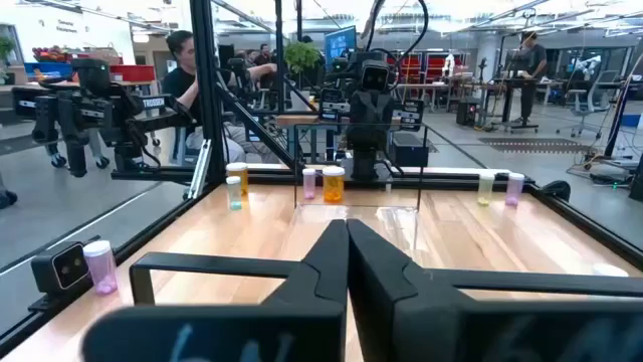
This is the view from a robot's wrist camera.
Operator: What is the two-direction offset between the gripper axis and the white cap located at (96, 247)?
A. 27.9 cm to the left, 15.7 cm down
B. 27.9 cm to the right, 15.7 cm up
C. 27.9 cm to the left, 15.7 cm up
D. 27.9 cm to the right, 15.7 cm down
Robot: A
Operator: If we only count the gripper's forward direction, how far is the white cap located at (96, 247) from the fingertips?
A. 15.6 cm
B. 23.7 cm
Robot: B
